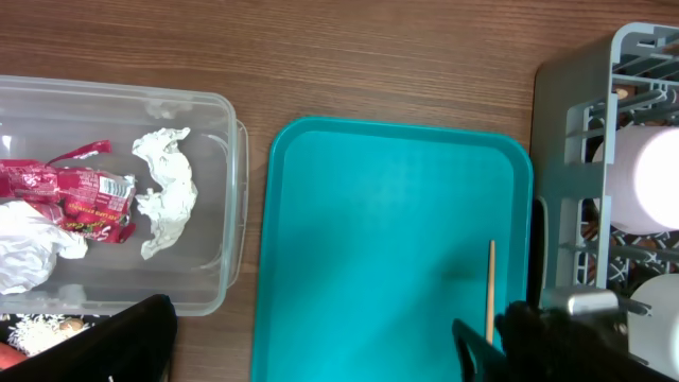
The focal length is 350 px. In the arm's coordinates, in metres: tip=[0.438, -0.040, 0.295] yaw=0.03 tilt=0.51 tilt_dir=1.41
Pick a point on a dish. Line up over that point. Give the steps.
Dish: pixel (648, 181)
Spot straight below the gripper: (312, 233)
Error right in the image ≈ 0.317 m
Error up in the image ≈ 0.057 m
Image right, in the arm's axes = (cos(yaw), sin(yaw)) = (cos(0.03), sin(0.03)) = (1.000, 0.030)
Image up, in the arm's axes = (-sin(yaw), cos(yaw)) = (-0.030, 1.000)
Move = error right × image right + error up × image up = 0.317 × (1.000, 0.030) + 0.057 × (-0.030, 1.000) = (0.315, 0.067) m
New position = tip + move = (0.438, -0.040) + (0.315, 0.067) = (0.753, 0.027) m
Length of the move = √(0.315² + 0.067²) = 0.322 m
Lined up before moving (within 0.02 m)? 0.322 ≥ 0.02, so no
